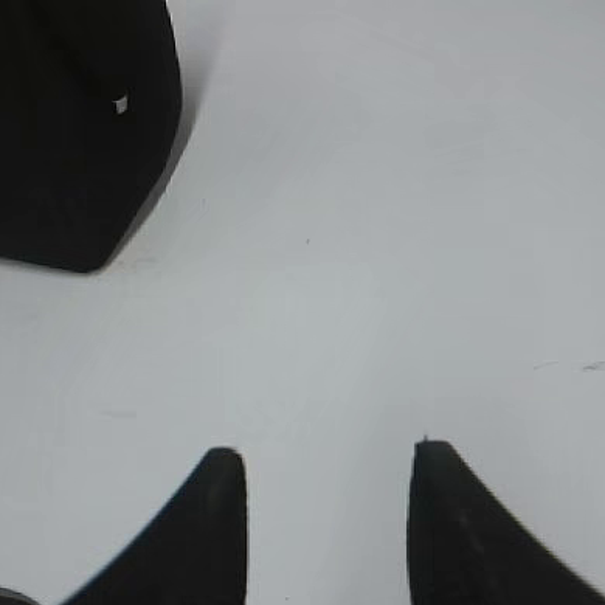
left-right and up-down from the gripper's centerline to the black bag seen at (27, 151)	Left by 149 mm, up by 1 mm
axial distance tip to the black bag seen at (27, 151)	301 mm
